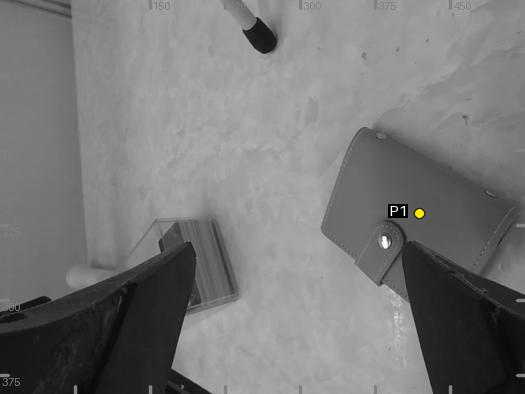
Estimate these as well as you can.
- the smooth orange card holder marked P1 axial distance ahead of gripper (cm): 4.2
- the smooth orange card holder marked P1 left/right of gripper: right
